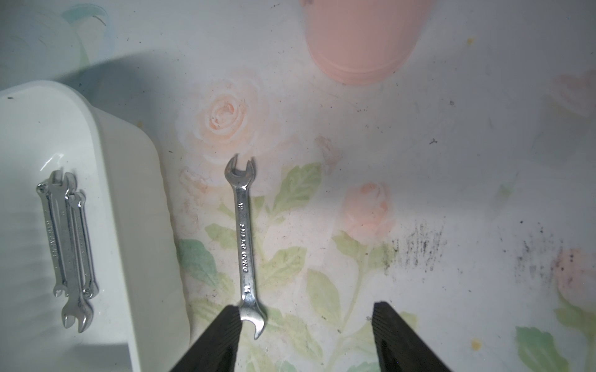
What lateral correction lines the TCP up with the mid open-end wrench at pixel (239,179)? No need to be exact. Answer: left 6 cm
What's the remaining forward stroke to the mid open-end wrench at pixel (239,179)? No need to be exact. Answer: 11 cm
